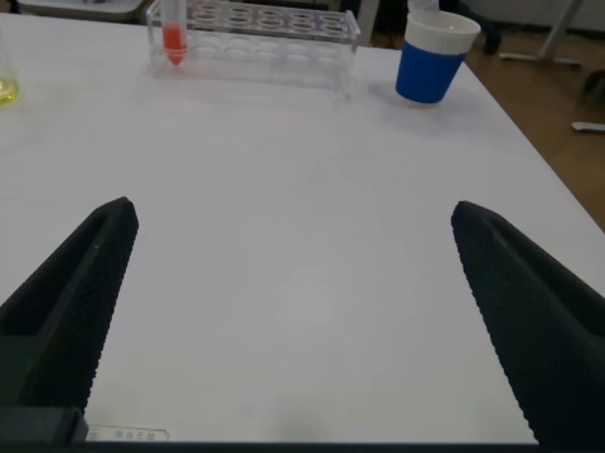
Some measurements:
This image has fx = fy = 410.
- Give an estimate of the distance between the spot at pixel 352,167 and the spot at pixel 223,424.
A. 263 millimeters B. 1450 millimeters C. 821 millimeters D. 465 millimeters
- A
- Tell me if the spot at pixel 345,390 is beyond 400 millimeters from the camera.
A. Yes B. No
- B
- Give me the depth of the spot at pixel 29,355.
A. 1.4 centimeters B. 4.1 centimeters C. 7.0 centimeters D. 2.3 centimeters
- C
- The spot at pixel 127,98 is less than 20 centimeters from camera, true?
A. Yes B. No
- B
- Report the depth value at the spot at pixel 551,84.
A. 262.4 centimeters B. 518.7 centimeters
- A
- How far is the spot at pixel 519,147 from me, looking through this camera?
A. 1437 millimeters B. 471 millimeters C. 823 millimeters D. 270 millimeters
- B
